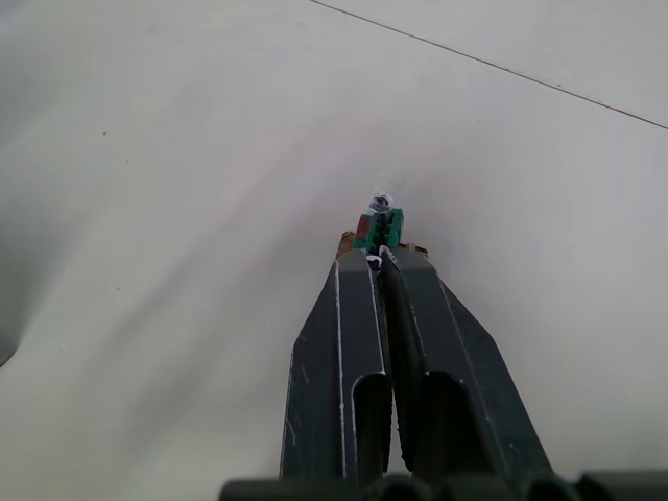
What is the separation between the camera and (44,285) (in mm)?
127

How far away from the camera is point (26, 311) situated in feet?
0.404

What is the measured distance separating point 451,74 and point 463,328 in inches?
5.20

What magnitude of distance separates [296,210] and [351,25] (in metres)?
0.106

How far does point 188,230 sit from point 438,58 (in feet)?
0.407

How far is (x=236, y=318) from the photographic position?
0.382ft

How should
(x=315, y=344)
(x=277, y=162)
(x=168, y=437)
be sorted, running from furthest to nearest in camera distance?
(x=277, y=162)
(x=168, y=437)
(x=315, y=344)

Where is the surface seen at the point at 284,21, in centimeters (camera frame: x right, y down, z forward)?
(-2.3, -10.6, 19.0)

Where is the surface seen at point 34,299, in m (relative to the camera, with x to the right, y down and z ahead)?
(-0.093, 0.016, 0.125)

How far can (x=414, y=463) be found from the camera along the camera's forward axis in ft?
0.224

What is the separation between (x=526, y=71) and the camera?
166 mm

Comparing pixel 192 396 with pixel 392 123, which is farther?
pixel 392 123

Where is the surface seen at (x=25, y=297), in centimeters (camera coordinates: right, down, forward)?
(-9.6, 1.6, 12.6)

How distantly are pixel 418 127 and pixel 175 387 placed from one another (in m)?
0.117

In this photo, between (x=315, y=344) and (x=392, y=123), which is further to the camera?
(x=392, y=123)

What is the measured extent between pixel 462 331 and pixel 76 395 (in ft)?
0.343

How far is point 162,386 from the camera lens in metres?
0.109

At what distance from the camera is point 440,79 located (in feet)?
0.539

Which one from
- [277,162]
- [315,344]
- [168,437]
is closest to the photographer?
[315,344]

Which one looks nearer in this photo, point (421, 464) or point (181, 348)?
point (421, 464)

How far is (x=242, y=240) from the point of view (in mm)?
129

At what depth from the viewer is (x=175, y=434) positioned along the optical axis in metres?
0.103

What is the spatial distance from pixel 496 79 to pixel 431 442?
14.9 cm
